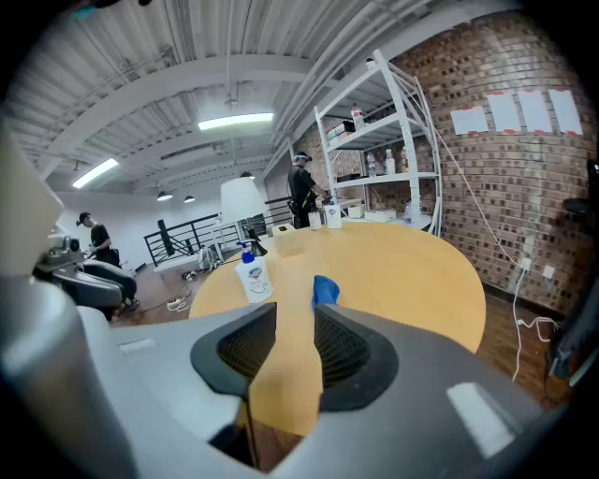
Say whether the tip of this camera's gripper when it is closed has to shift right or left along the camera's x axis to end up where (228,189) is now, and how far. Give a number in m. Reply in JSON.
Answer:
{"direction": "left", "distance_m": 0.270}

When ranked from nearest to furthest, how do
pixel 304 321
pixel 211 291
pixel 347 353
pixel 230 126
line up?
pixel 347 353, pixel 304 321, pixel 211 291, pixel 230 126

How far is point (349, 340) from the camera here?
0.064m

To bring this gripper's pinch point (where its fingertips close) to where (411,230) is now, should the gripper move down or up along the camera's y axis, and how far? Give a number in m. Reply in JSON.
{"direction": "up", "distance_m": 0.074}

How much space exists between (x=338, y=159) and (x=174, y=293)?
10.944 ft

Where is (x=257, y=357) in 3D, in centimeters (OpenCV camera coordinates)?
(-2.7, 8.4, 7.7)

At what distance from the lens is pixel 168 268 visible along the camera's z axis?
2.635 metres

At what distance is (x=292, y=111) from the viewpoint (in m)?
2.190

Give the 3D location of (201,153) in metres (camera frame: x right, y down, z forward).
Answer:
(-2.517, -2.147, 3.018)

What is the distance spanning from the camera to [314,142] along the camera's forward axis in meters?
2.568

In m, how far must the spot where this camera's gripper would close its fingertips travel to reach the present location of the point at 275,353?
0.183

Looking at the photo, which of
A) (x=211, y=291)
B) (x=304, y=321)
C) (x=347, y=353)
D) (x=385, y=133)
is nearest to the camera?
(x=347, y=353)

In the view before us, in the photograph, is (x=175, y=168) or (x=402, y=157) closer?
(x=402, y=157)

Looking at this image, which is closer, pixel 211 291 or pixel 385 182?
pixel 211 291

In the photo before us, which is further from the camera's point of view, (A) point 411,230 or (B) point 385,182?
(B) point 385,182

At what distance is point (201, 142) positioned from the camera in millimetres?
2499

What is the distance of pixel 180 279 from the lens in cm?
205.7

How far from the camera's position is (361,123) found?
99.9 centimetres

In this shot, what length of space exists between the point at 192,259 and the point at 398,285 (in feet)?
12.023

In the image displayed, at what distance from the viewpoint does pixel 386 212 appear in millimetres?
1137

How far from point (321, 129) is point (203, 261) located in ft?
8.881

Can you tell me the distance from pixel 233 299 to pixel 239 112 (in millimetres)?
3324

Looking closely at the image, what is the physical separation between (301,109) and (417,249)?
2.904 metres

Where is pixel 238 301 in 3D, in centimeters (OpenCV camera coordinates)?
(-16.4, 18.5, 35.6)

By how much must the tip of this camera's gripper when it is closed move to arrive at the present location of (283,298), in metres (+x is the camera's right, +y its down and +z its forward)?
(-0.029, 0.111, 0.238)

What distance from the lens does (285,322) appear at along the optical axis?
0.884ft

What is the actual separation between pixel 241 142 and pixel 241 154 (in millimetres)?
564
